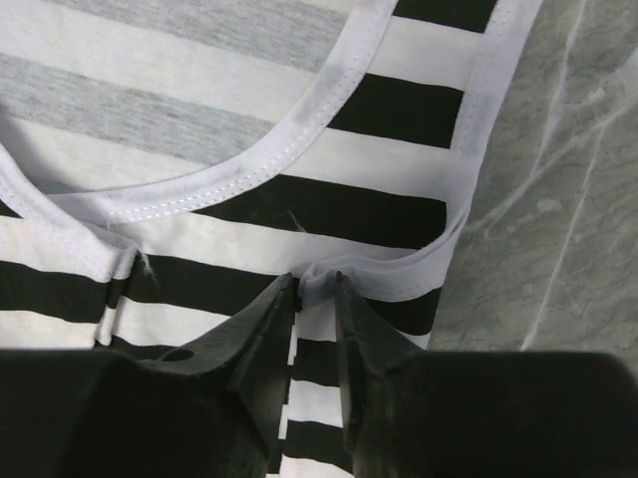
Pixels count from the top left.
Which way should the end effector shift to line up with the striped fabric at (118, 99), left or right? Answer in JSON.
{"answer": "left"}
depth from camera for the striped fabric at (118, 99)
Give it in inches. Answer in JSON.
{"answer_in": 5}
